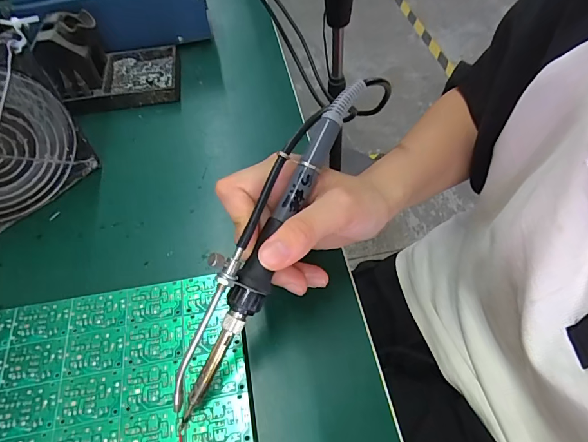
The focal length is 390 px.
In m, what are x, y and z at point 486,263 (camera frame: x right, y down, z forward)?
(0.149, 0.033, 0.304)

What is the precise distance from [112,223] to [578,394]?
0.32m

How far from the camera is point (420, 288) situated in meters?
0.39

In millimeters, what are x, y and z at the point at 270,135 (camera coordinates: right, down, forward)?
(-22, -81, 372)

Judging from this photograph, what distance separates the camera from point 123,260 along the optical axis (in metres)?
0.28

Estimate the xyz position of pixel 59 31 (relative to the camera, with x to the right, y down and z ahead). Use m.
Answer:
(-0.204, -0.165, 0.335)

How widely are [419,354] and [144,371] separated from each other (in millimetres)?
241

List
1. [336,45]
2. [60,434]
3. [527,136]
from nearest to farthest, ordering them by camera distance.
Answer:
[60,434], [527,136], [336,45]

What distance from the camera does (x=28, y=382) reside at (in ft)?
0.72

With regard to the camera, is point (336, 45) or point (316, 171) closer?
point (316, 171)

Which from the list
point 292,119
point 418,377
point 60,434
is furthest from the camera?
point 292,119

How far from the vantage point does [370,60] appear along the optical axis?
1.63 metres

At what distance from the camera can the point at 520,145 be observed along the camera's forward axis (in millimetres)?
276

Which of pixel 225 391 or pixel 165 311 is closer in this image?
pixel 225 391

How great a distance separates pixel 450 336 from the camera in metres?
0.34

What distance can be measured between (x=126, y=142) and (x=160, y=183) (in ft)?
0.21

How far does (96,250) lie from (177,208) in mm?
66

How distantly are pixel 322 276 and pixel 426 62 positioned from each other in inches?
65.85

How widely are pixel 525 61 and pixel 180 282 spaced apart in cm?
26.0

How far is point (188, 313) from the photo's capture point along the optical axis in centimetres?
24.3

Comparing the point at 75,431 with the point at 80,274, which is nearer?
the point at 75,431

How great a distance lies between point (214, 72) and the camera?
16.26 inches

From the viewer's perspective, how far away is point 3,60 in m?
0.24
